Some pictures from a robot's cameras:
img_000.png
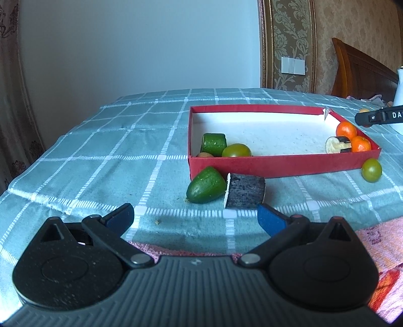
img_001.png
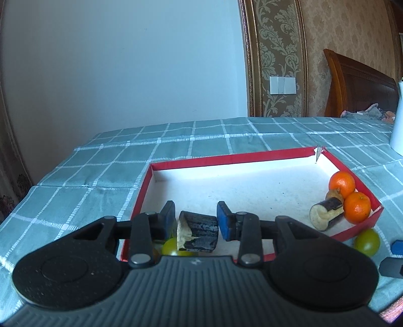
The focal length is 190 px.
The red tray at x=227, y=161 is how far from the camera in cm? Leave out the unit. 30.8
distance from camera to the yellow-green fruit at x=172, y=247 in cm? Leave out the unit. 15.2
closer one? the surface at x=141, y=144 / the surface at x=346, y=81 surface at x=141, y=144
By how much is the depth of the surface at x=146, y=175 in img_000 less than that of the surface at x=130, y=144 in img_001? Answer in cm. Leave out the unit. 26.3
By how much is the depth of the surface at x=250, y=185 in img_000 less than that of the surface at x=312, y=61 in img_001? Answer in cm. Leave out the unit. 69.1
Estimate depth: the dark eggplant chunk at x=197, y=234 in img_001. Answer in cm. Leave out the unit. 13.8
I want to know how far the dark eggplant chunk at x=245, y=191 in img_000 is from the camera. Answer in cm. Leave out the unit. 15.8
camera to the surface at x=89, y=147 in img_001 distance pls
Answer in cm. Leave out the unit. 52.1
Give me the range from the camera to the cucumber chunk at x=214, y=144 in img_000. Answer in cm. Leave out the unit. 22.9
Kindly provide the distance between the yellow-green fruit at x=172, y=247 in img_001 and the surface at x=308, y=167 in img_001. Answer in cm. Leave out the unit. 28.0
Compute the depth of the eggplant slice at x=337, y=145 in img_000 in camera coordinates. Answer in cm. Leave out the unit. 21.7
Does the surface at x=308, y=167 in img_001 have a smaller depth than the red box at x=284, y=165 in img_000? no
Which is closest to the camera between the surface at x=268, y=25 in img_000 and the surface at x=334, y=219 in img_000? surface at x=334, y=219 in img_000
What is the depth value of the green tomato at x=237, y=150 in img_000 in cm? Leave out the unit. 20.9
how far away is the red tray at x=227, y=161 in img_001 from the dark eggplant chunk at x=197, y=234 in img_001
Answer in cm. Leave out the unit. 18.5
